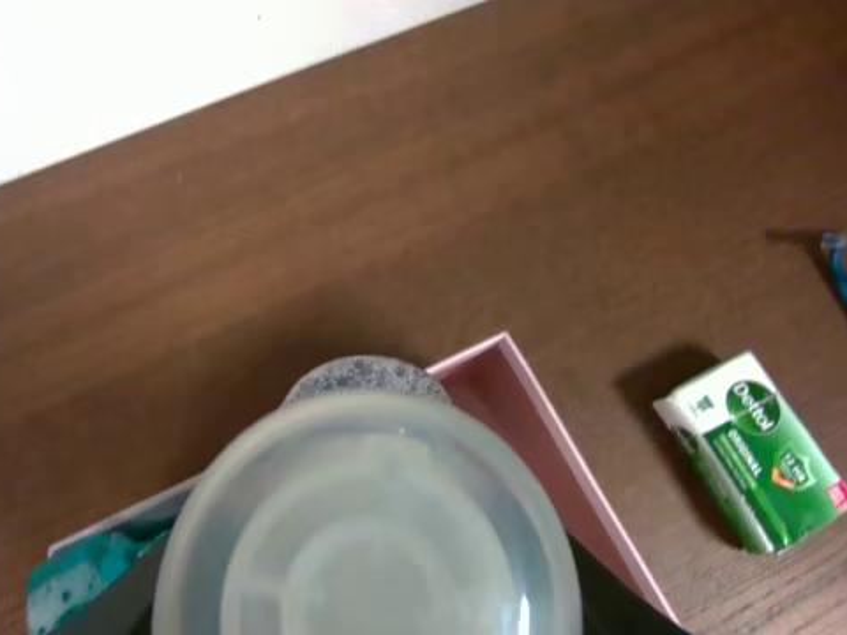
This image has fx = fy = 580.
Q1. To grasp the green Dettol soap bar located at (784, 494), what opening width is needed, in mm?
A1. around 57 mm

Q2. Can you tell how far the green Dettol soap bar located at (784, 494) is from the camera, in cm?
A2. around 27.8 cm

